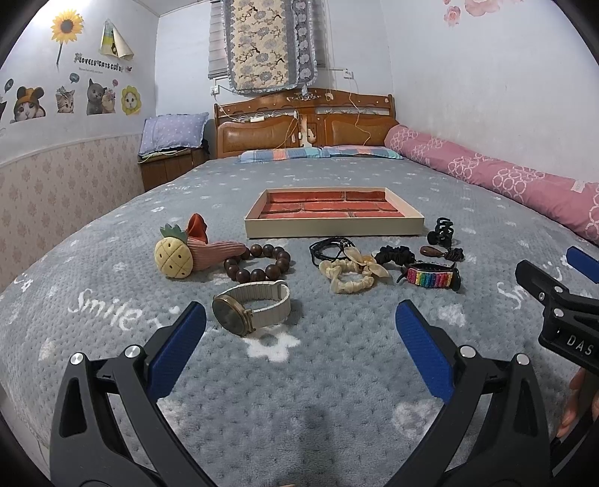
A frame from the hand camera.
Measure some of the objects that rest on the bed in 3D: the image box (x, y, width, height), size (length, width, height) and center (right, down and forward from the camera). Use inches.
1. wristwatch: [212, 280, 79, 57]; [2.9, 2.3, 1.3]; [-1.8, 2.3, 8.7] in

